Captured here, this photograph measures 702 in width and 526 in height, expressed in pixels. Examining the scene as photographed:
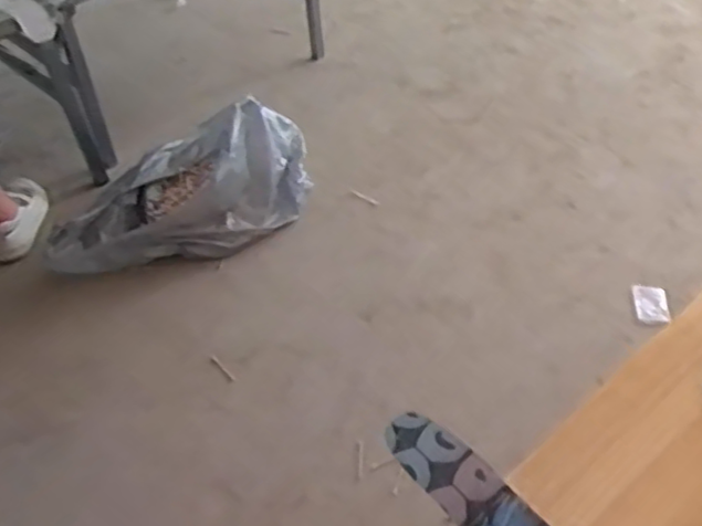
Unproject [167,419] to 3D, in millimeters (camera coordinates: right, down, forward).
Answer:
(-322, 275, 1250)

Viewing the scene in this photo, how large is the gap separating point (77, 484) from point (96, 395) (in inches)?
7.17

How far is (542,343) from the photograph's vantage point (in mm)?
1349

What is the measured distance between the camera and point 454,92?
2.000m

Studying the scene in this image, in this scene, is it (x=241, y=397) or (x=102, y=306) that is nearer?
(x=241, y=397)

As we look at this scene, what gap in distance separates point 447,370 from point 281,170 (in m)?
0.614

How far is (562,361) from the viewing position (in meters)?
1.339

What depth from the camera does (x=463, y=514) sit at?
2.015ft

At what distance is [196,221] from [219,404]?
43.8cm

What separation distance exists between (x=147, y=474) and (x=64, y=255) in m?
0.571

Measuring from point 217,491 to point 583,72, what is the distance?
149.4 cm

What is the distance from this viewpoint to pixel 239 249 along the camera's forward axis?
1557 mm

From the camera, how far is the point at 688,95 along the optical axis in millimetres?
1865

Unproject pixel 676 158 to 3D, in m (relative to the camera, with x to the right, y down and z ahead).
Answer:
(0.816, -0.262, 1.723)

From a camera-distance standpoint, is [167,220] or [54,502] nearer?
[54,502]

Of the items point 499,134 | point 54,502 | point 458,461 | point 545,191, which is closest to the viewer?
point 458,461

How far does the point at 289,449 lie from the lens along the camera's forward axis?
121.5cm

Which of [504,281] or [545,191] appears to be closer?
[504,281]

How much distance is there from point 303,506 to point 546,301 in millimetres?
610

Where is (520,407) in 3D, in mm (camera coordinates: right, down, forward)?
(316, 270, 1298)

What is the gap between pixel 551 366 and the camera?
1.332 metres

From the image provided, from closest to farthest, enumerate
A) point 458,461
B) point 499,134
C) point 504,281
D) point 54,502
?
point 458,461 < point 54,502 < point 504,281 < point 499,134

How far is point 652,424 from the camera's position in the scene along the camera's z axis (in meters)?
0.669
